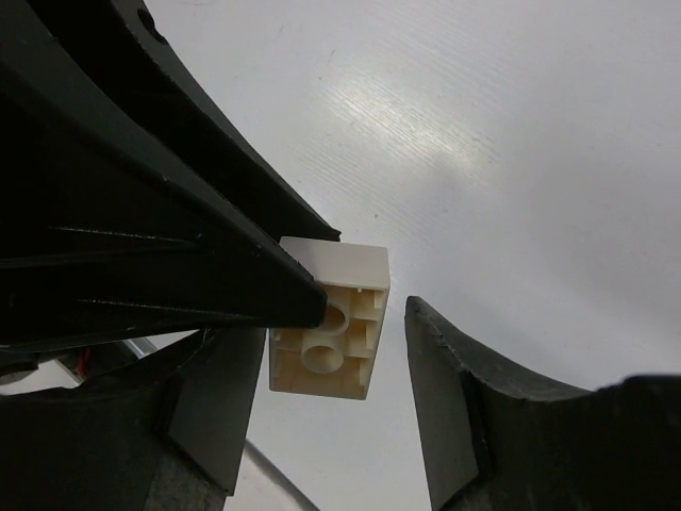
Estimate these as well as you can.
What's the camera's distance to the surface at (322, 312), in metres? Looks like 0.111 metres.
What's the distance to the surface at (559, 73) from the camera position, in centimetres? It's about 33.5 centimetres away.
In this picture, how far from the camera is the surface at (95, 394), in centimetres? It's 6.4 centimetres away.
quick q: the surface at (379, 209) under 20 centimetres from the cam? no
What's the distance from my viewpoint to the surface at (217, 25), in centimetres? The camera is 44.4 centimetres from the surface at (217, 25).
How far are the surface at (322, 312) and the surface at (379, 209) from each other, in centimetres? roughly 28.9 centimetres
